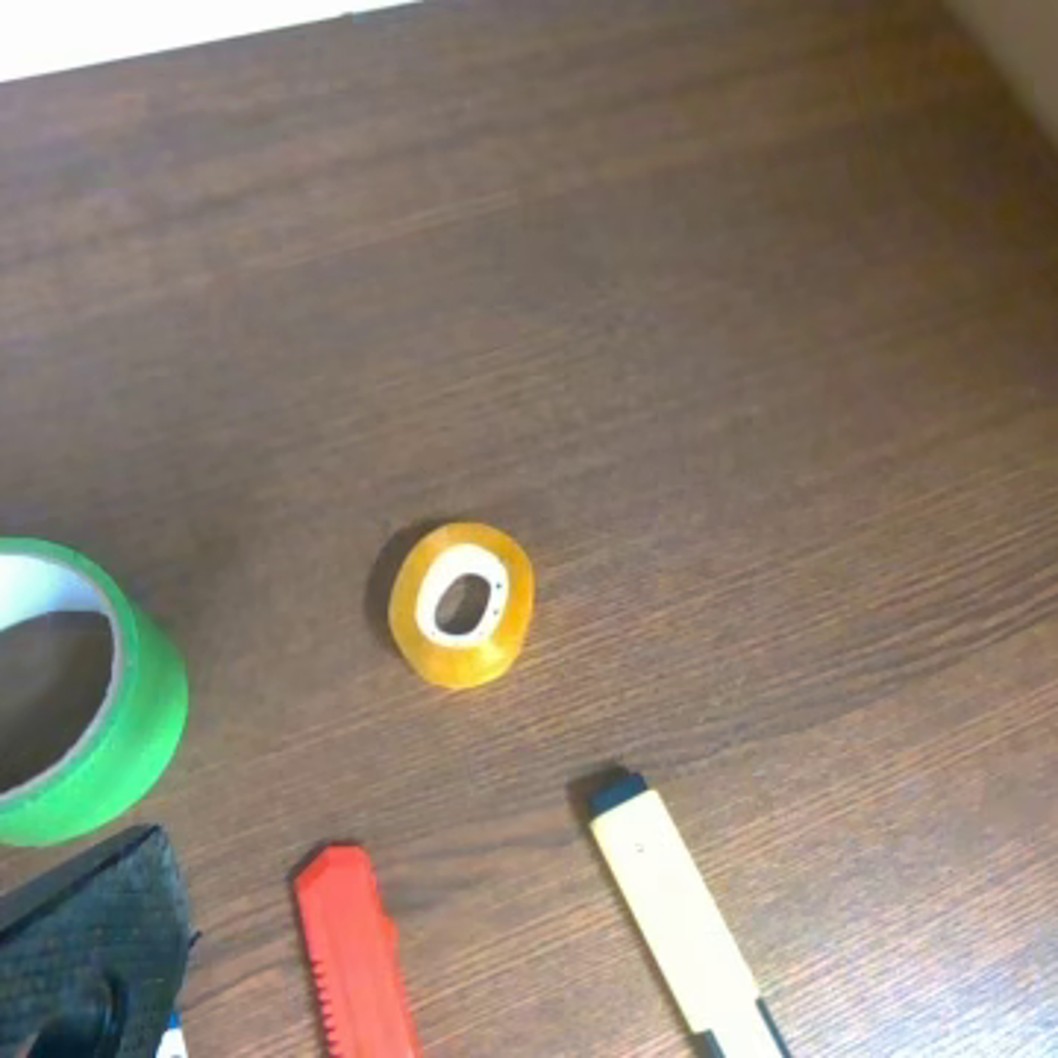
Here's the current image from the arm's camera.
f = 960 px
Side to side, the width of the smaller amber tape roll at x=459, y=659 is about 0.05 meters.
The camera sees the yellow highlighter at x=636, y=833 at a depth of 0.32 meters.
